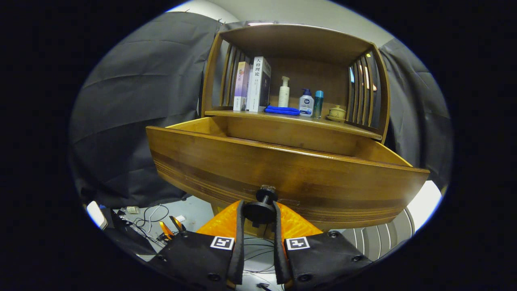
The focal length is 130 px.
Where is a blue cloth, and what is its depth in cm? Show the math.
Position in the image: (282, 110)
Endpoints: (265, 108), (299, 112)
Size in the image = √((299 - 265)² + (112 - 108)²) = 34 px
Actual size ≈ 12.3 cm
Distance from the camera = focal length × actual size / size in the image = 130 × 12.3 / 34 = 47.0 cm
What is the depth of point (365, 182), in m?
0.116
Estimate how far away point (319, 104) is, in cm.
46.4
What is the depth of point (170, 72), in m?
0.556
